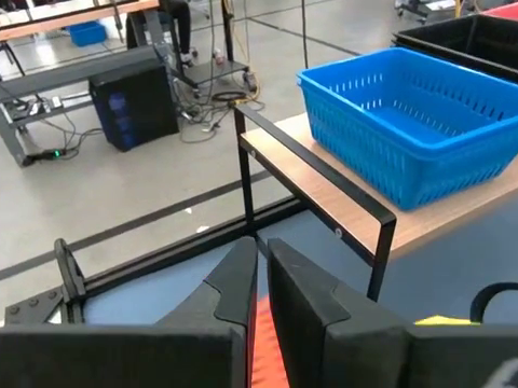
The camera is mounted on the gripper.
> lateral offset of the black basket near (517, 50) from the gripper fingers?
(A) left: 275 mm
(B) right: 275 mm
B
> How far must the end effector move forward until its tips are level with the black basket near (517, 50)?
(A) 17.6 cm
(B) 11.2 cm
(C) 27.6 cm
C
